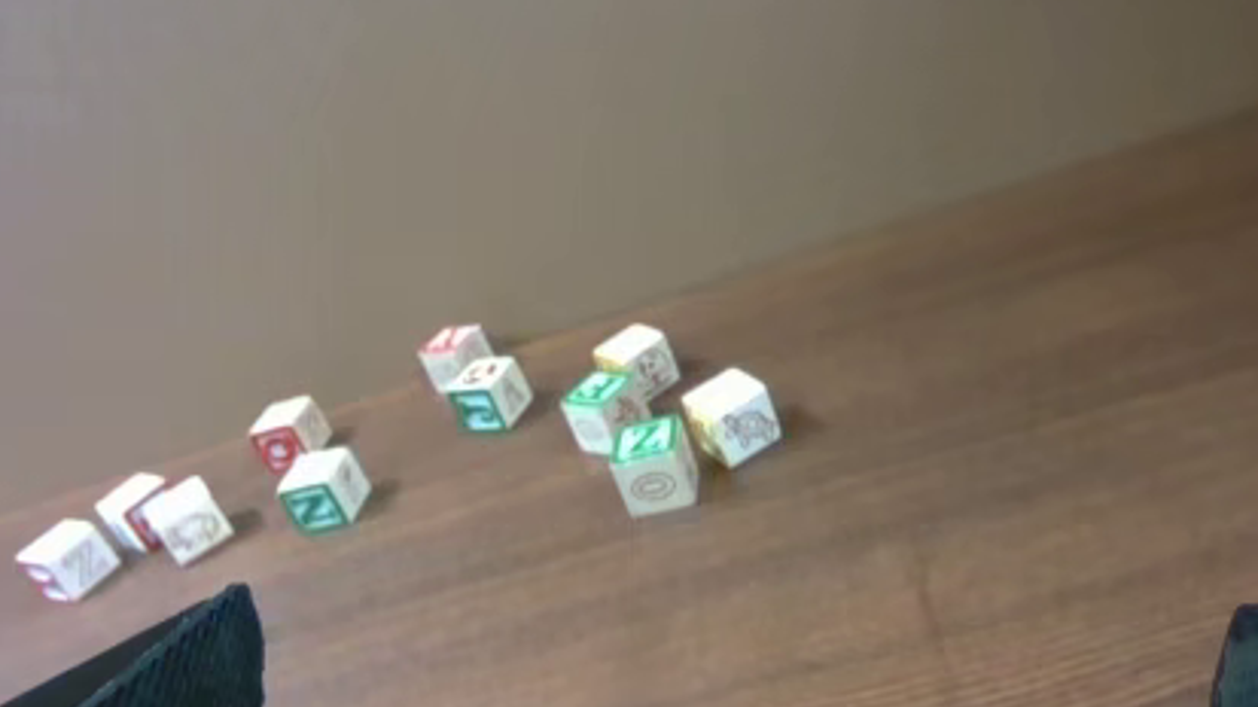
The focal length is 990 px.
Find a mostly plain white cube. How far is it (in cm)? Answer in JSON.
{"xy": [726, 403], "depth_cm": 44.3}
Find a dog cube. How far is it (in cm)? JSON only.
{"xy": [68, 562], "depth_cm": 51.5}
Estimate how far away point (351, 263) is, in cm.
61.2
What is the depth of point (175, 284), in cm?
60.5
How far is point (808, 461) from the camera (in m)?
0.436
